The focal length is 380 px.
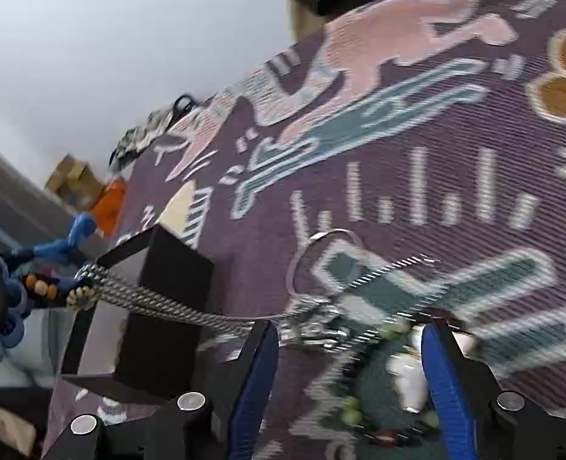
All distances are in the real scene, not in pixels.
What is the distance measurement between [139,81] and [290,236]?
1923 millimetres

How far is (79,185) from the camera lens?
230.9cm

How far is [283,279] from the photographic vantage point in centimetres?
24.1

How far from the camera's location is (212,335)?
254 mm

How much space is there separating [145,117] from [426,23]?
1.984 m

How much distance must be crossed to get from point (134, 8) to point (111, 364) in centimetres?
178.3

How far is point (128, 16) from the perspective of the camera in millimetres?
1532

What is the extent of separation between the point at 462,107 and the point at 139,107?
6.755 feet

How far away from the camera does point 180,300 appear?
0.259m

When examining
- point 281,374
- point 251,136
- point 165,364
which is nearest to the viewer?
point 281,374

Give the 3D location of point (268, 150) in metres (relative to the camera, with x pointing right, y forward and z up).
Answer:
(-0.015, 0.352, 0.075)

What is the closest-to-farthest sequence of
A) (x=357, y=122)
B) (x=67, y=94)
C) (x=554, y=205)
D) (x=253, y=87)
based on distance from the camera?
(x=554, y=205), (x=357, y=122), (x=253, y=87), (x=67, y=94)

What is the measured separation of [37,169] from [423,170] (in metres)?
2.914

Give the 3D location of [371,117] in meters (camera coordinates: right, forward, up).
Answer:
(0.068, 0.281, 0.089)

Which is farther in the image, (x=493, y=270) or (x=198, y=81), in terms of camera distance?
(x=198, y=81)

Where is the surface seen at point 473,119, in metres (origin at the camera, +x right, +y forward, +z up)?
(0.121, 0.215, 0.073)

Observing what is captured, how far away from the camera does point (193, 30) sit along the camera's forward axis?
157.9 centimetres

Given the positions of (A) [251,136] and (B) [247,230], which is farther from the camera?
(A) [251,136]

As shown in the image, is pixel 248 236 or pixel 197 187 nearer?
pixel 248 236

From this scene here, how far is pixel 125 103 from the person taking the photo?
1940 mm

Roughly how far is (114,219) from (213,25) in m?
1.590

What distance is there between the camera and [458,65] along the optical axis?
0.256 m

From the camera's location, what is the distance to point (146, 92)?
6.138 feet
